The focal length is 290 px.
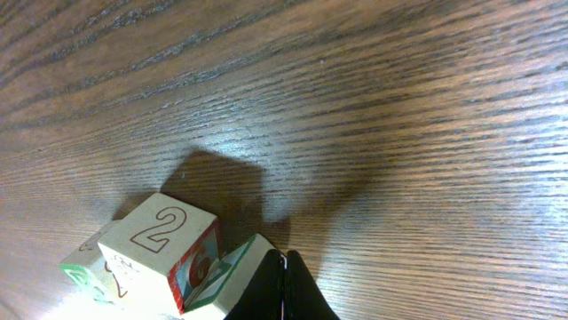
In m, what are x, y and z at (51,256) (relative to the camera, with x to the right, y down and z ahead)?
(-0.207, 0.087, 0.255)

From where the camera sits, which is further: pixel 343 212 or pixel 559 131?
pixel 343 212

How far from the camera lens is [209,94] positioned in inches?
3.27

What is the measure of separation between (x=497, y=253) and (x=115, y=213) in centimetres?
16.3

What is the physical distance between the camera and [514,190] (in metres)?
0.062

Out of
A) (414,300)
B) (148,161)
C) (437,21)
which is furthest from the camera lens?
(148,161)

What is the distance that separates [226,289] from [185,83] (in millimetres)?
66

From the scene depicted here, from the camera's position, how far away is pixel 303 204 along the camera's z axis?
9.0cm

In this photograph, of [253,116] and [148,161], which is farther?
[148,161]

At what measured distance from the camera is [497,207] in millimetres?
65

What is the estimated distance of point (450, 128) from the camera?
2.38 inches

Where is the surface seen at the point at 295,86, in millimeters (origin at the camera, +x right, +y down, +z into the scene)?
(3, -18, 71)

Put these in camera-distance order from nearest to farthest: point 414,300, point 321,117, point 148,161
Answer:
point 321,117 < point 414,300 < point 148,161

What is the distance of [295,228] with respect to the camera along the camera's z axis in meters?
0.098

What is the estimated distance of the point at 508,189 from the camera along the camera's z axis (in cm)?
6.2

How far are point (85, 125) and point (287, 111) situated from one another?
9.4cm

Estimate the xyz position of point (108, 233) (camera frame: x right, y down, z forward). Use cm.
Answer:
(-6.2, 2.6, 10.2)

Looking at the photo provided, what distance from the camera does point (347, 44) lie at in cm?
6.0

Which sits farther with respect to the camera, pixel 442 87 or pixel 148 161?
pixel 148 161

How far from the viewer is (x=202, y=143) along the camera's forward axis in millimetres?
95

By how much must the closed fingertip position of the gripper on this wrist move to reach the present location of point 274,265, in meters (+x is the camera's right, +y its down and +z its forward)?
(-0.002, -0.005, -0.015)

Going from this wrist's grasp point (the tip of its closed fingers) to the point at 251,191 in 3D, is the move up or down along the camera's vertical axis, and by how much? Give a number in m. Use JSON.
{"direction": "up", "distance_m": 0.024}

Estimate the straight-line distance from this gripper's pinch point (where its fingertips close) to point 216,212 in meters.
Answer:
0.034

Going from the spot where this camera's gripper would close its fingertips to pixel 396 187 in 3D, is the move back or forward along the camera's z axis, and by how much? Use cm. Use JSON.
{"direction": "back", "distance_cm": 2.1}

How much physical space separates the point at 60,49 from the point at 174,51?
52mm

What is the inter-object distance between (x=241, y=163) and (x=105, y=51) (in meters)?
0.056

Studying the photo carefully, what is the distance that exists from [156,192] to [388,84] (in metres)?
0.102
